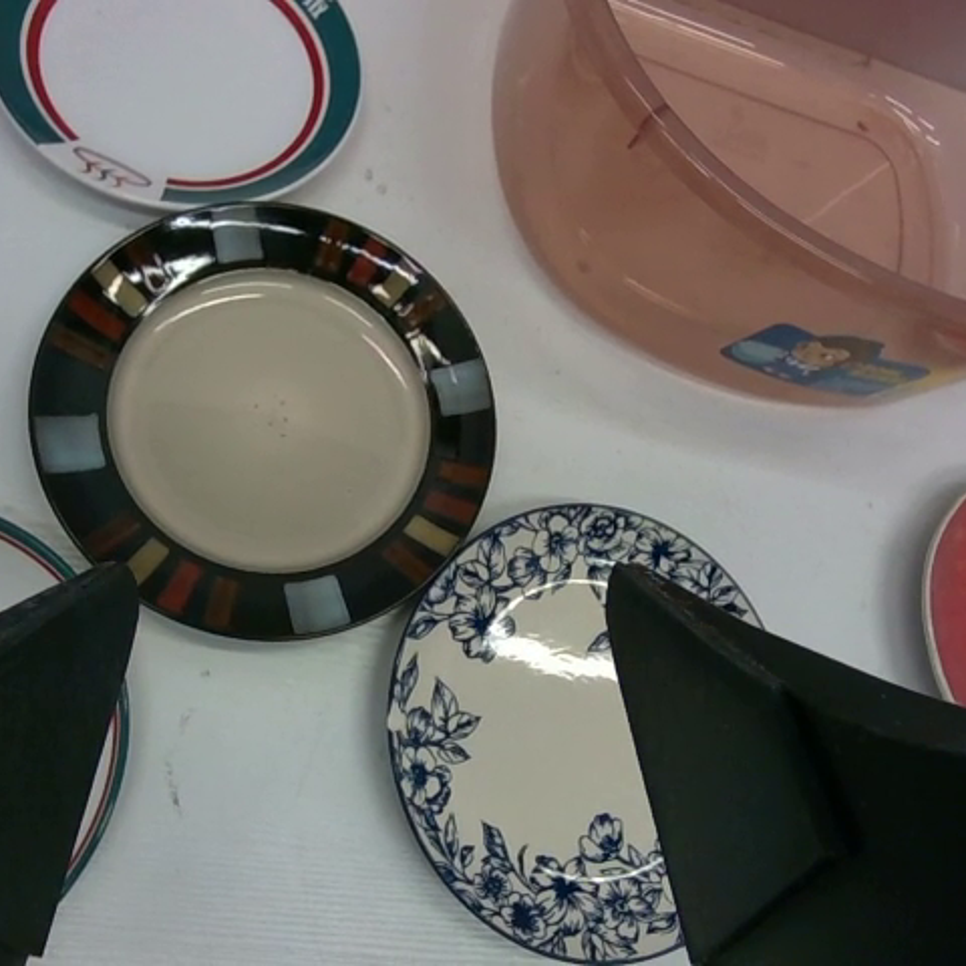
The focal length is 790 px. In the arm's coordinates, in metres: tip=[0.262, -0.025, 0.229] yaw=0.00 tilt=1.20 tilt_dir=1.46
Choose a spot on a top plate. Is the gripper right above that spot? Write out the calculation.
Top plate: at (244, 85)
Spot straight below the gripper: (261, 671)
Gap right in the picture ≈ -0.025 m
Gap up in the picture ≈ 0.327 m
Picture right, in the arm's axes = (cos(yaw), sin(yaw)) = (cos(0.00), sin(0.00)) = (1.000, 0.000)
Picture up, in the arm's axes = (-sin(yaw), cos(yaw)) = (0.000, 1.000)
Move = gap right × picture right + gap up × picture up = -0.025 × (1.000, 0.000) + 0.327 × (0.000, 1.000) = (-0.025, 0.327) m
Goal = tip + move = (0.262, -0.025) + (-0.025, 0.327) = (0.237, 0.302) m
Distance to move = √((-0.025)² + 0.327²) = 0.328 m
Lined up (within 0.02 m)? 0.328 ≥ 0.02, so no
